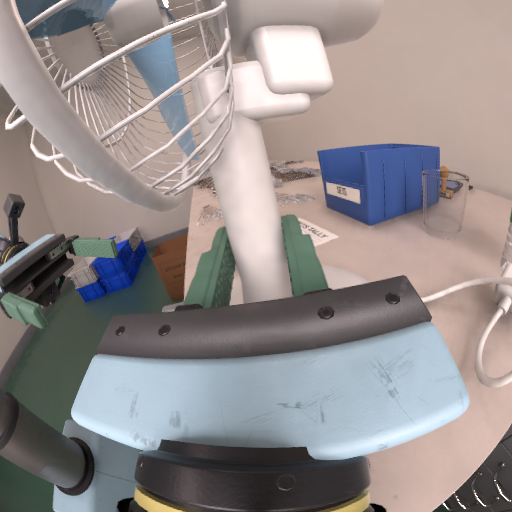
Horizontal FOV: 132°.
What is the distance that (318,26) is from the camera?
0.069 metres

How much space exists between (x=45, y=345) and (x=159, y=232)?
6.639 feet

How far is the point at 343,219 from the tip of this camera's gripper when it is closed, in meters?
0.287

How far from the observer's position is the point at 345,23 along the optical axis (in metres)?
0.066

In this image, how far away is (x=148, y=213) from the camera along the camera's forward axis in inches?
105.01

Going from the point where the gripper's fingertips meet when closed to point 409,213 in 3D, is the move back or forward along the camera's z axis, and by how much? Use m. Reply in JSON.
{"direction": "forward", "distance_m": 0.196}

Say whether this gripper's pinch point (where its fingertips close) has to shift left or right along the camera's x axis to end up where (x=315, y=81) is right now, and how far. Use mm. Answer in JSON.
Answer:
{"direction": "right", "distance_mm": 28}

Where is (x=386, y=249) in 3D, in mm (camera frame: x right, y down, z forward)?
(177, -9, 265)

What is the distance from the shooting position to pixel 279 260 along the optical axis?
131mm

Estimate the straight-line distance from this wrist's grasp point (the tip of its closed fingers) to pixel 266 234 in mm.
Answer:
31

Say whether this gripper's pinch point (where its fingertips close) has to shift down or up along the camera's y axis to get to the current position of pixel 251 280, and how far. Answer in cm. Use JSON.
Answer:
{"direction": "down", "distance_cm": 3.1}

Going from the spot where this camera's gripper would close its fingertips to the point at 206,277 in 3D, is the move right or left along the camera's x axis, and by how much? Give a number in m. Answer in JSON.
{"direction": "left", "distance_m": 0.025}

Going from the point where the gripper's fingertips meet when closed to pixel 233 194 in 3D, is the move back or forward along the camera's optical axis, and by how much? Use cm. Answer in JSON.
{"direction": "back", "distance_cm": 4.2}

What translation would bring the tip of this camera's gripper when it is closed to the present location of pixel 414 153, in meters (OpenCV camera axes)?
(0.283, -0.168, 0.145)

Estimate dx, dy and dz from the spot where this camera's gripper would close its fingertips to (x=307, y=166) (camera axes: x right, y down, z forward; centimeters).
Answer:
(28.8, -48.8, 100.6)

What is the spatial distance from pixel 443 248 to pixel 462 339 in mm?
162

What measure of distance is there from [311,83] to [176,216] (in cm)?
294.7

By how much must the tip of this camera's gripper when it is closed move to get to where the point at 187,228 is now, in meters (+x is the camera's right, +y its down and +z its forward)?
(-0.926, -0.355, 2.730)

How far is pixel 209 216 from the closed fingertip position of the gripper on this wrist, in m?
0.459

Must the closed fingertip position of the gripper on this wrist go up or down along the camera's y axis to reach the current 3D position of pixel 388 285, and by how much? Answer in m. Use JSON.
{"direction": "down", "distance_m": 0.025}
